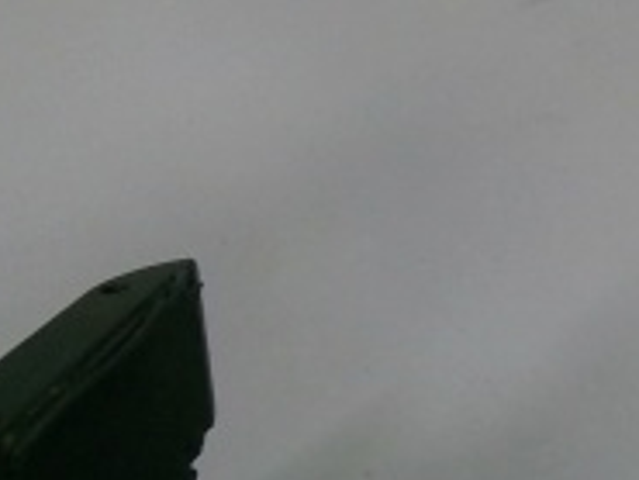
Depth of the point at x=499, y=226 from the viewer (inches)? Reply in plain English.
Its depth is about 6.1in.
the depth at the point at x=516, y=467 (inches)? Reply in plain English.
Depth: 4.9in.
What's the camera's distance to the point at x=371, y=174 (inches)? Reply in plain English.
Maybe 6.6in.
What's the depth of the point at x=357, y=367 in this frame (inches)? Reply in plain English.
That's 5.5in.
In this picture, how far from the camera is the point at x=88, y=177 (inches)? Reply in plain English.
Close to 6.8in.
Is the distance from the camera to the point at x=633, y=336 greater than the distance to the point at x=633, y=136? Answer yes or no.
no
How far is the point at x=633, y=136 away from the point at x=499, y=226 (inches)? Reply in plain English.
The distance is about 1.8in.
